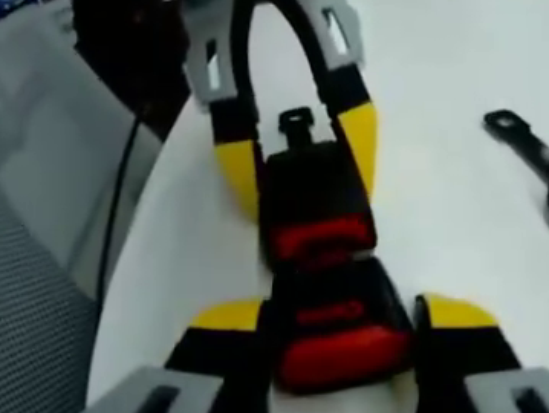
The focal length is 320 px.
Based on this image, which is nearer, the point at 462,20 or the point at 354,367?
the point at 354,367

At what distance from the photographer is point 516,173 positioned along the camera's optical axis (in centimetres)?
14.8

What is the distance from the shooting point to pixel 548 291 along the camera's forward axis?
10.0 cm

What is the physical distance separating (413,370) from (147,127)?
0.292 metres

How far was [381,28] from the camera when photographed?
1.253 feet

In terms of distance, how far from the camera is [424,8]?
424 mm

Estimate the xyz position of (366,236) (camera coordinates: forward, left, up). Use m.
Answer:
(0.131, -0.038, -0.013)

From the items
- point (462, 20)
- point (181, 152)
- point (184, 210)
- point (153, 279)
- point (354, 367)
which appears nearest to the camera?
point (354, 367)

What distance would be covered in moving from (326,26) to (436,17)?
1.208ft

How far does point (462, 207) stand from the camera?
0.485 feet

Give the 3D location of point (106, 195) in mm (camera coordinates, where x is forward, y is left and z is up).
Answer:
(231, 134, 4)

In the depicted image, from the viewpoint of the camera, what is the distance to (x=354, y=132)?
0.526 ft

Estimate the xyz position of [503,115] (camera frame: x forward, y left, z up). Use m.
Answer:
(0.178, -0.160, 0.060)

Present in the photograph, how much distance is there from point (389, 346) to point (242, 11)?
16.9cm

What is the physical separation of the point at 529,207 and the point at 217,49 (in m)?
0.185

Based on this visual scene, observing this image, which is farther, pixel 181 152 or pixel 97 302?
pixel 181 152

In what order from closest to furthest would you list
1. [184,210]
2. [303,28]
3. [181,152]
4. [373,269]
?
[373,269] → [303,28] → [184,210] → [181,152]

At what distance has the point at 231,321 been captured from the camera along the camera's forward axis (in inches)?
3.78

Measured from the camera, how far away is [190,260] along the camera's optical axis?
17.7cm

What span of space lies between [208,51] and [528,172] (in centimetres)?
19.5

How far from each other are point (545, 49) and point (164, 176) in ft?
1.390

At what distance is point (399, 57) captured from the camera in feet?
0.969

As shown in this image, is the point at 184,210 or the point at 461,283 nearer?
the point at 461,283
